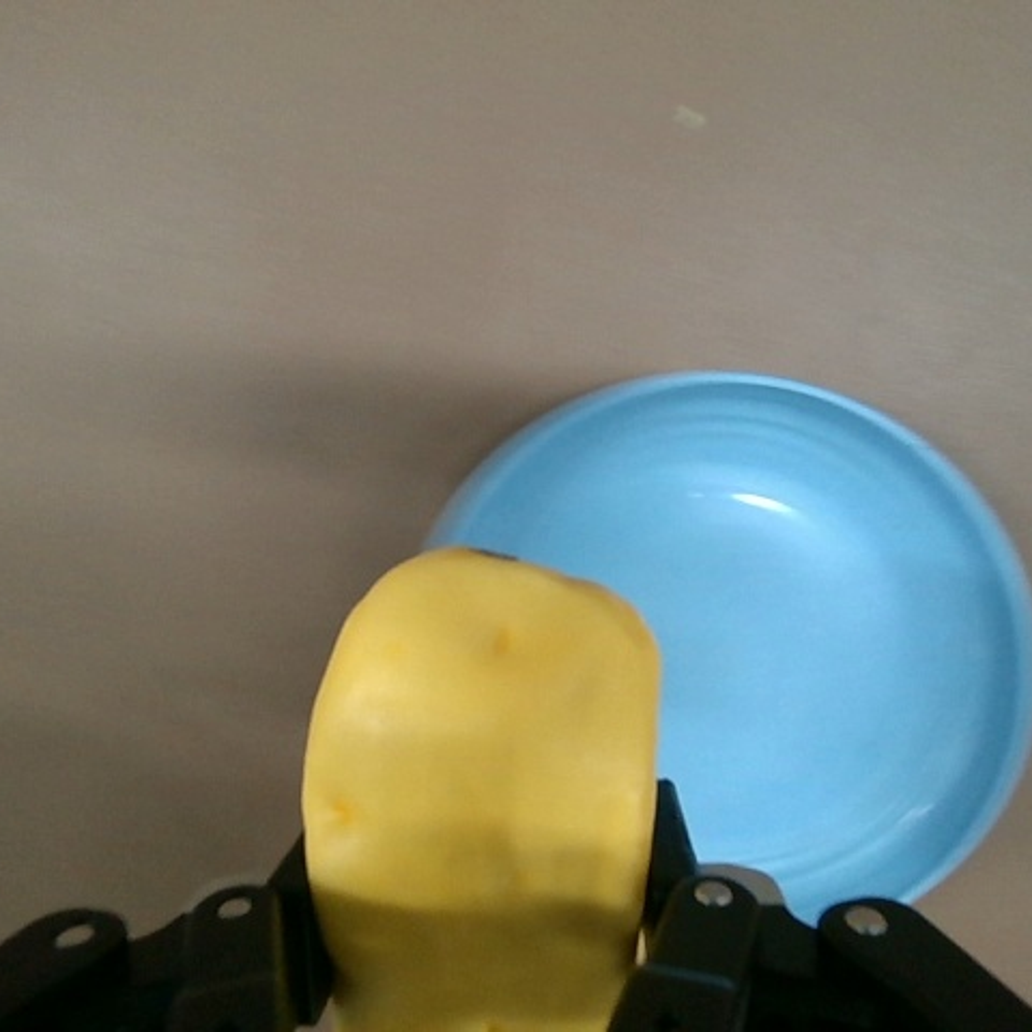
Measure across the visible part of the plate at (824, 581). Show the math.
Actual span ≈ 17.8 cm
Edges: (595, 394), (981, 838)
Apparent span = √((981 − 595)² + (838 − 394)²) = 588 px
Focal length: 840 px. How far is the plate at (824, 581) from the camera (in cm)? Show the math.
Distance from the camera = focal length × actual span ÷ apparent span = 840 × 17.8 ÷ 588 = 25.4 cm
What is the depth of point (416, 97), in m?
0.262
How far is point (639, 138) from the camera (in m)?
0.253
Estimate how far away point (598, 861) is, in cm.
11.9
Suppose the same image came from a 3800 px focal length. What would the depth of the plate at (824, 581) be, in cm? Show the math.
Distance from the camera = focal length × actual span ÷ apparent span = 3800 × 17.8 ÷ 588 = 115.0 cm
